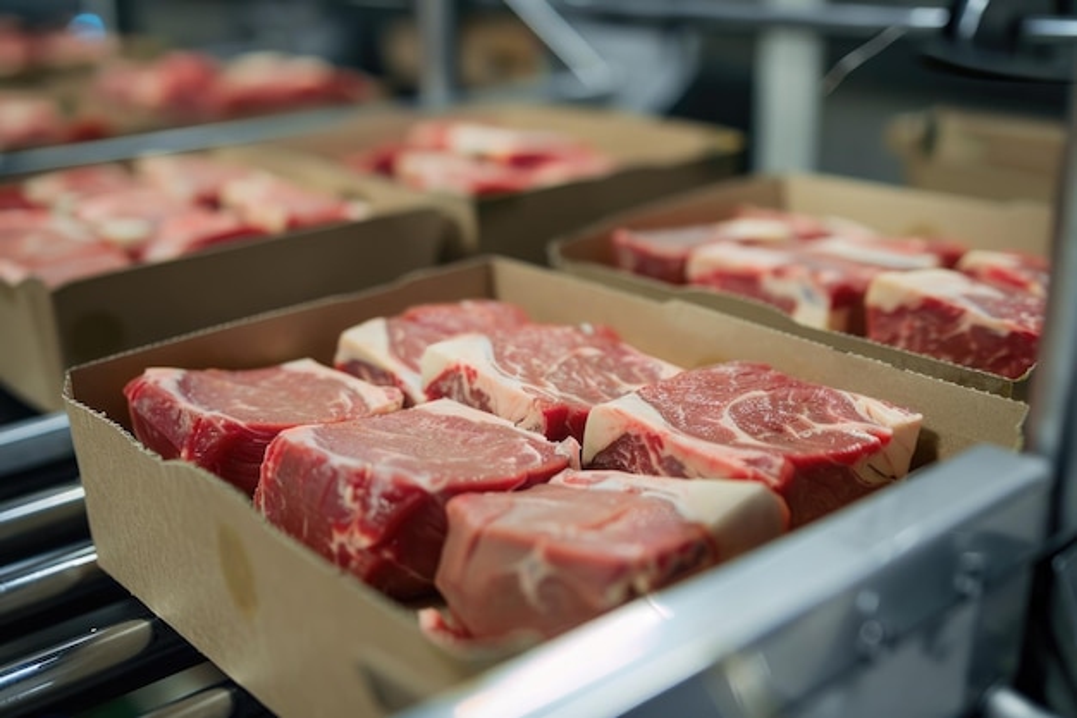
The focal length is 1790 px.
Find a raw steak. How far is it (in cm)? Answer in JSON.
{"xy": [590, 546], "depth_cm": 68.1}
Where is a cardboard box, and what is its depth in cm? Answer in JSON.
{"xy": [821, 204], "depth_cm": 120.5}
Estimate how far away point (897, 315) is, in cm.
93.3
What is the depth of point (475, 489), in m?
0.74
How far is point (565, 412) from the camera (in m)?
0.83
